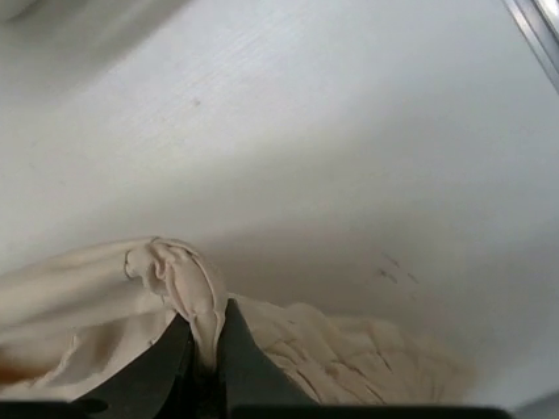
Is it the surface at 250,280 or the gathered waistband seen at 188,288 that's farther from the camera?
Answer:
The surface at 250,280
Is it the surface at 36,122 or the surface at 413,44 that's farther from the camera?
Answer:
The surface at 36,122
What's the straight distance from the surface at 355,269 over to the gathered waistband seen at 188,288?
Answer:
24.4 cm
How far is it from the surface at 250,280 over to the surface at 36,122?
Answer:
20.6 cm
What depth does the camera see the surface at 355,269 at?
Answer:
36.5 cm
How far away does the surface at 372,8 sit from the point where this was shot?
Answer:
33.8 cm
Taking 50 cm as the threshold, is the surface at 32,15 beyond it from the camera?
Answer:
Nope
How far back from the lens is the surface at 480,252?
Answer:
34.9 cm
